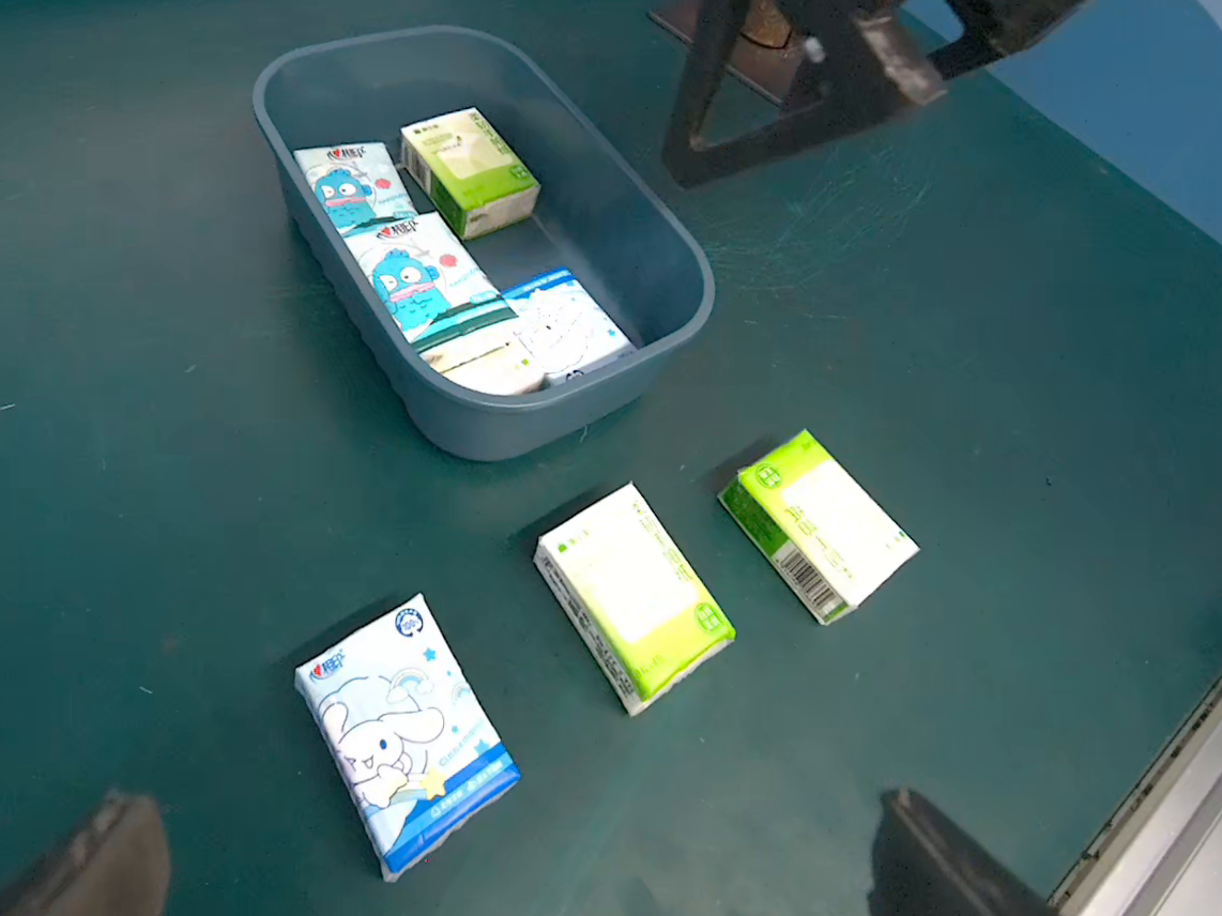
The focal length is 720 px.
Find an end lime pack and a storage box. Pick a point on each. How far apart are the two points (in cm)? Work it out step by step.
End lime pack: at (816, 529), depth ~ 31.7 cm
Storage box: at (503, 425), depth ~ 30.2 cm
Offset across the image ~ 14.5 cm
Depth offset = 31.7 - 30.2 = 1.5 cm
Total distance = sqrt(offset across the image**2 + depth offset**2) = sqrt(14.5**2 + 1.5**2) = 14.6 cm
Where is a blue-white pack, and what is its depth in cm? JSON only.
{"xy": [408, 734], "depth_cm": 24.4}
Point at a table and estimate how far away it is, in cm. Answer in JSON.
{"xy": [59, 146], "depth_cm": 39.2}
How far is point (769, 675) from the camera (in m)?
0.30
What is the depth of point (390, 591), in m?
0.29
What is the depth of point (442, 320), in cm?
33.2
